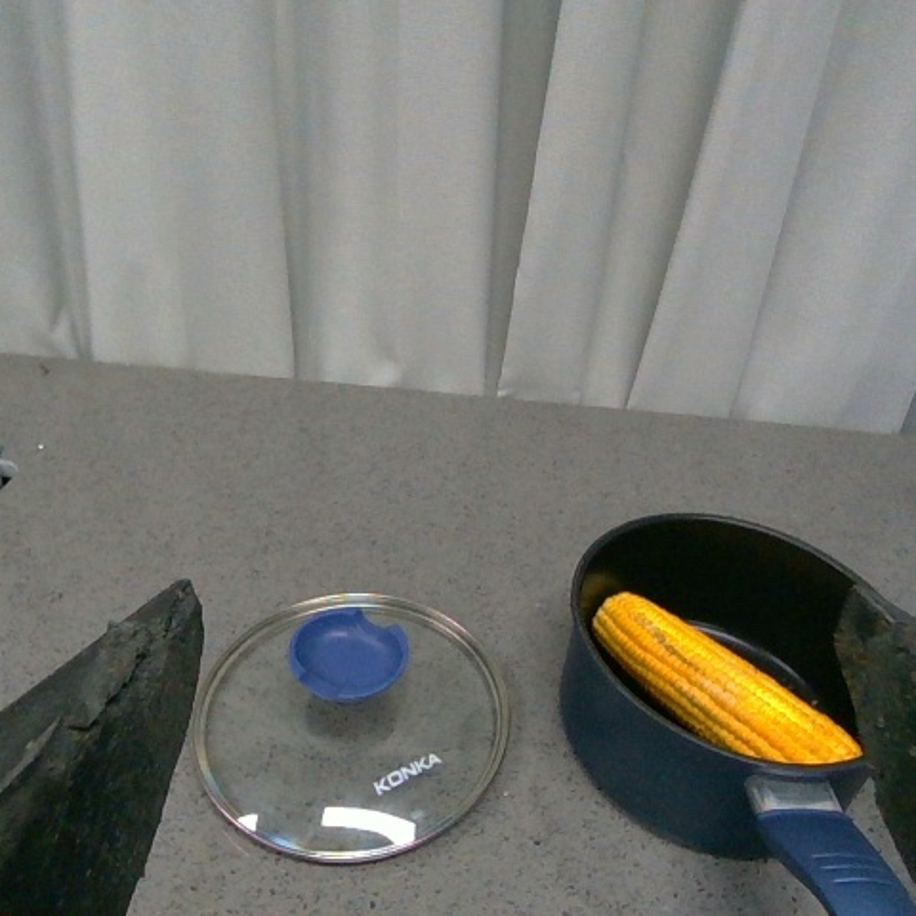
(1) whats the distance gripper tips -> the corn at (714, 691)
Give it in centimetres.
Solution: 31.0cm
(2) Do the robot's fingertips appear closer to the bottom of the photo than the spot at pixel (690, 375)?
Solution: yes
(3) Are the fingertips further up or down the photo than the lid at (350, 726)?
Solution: up
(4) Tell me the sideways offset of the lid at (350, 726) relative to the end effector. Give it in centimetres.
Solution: left by 6.0cm
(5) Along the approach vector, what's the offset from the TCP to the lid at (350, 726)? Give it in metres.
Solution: 0.208m
